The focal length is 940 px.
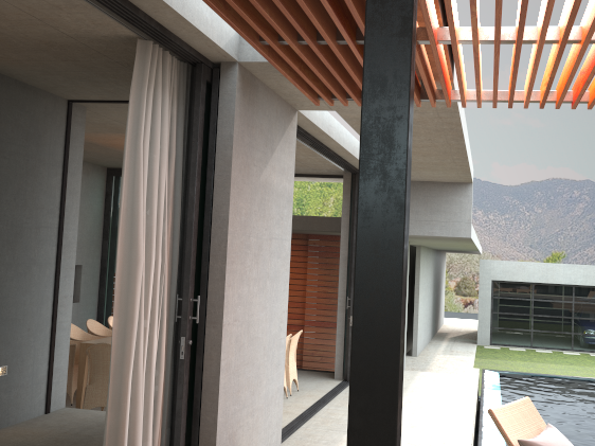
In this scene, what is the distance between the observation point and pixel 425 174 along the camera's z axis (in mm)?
14690

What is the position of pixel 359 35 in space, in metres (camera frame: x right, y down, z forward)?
(0.35, -1.05, 5.19)

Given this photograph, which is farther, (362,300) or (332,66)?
(332,66)

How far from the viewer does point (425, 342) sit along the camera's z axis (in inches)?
1133

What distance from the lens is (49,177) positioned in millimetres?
8524

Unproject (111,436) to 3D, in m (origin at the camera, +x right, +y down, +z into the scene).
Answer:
(-1.16, 1.33, 5.90)

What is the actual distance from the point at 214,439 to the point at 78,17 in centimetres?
301

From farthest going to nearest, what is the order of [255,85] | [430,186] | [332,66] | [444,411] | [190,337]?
[430,186] → [444,411] → [255,85] → [190,337] → [332,66]

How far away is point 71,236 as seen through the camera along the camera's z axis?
906 cm

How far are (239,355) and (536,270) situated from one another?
25129 millimetres

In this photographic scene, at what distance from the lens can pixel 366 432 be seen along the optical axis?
237 cm

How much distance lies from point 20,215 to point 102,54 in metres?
2.08

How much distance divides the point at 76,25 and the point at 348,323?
31.5ft

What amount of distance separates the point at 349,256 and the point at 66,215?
6.59 metres

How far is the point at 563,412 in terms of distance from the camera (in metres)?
13.0

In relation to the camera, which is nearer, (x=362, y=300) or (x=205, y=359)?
(x=362, y=300)

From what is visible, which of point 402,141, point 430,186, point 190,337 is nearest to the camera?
point 402,141

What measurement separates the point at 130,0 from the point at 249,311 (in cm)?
298

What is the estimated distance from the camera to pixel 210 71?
6702 millimetres

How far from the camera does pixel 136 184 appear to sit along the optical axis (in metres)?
5.97

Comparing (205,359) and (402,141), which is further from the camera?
(205,359)

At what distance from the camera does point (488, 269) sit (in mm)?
31155

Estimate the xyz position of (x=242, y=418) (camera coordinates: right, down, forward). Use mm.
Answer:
(-422, 1498, 7277)
